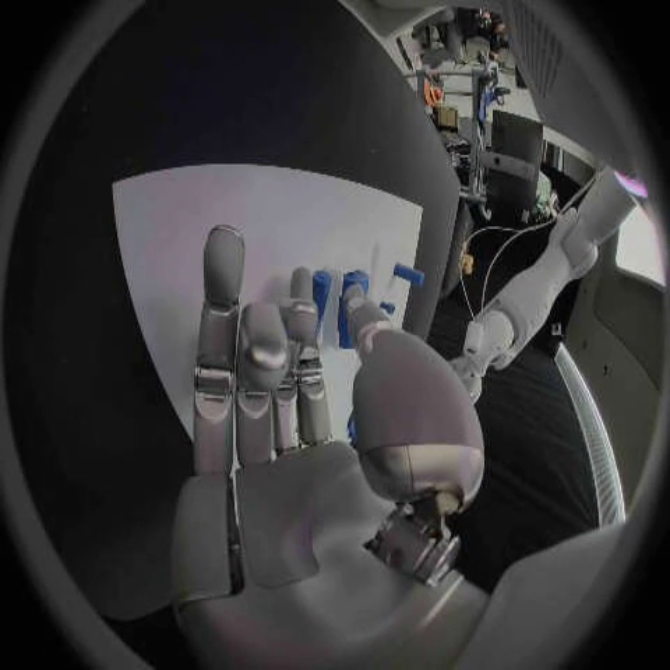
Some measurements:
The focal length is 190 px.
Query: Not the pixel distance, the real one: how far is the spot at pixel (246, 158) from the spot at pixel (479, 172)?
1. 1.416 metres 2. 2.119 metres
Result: 1
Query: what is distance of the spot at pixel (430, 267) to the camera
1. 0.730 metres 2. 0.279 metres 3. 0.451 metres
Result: 3
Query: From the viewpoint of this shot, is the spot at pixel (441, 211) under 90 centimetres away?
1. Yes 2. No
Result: 1
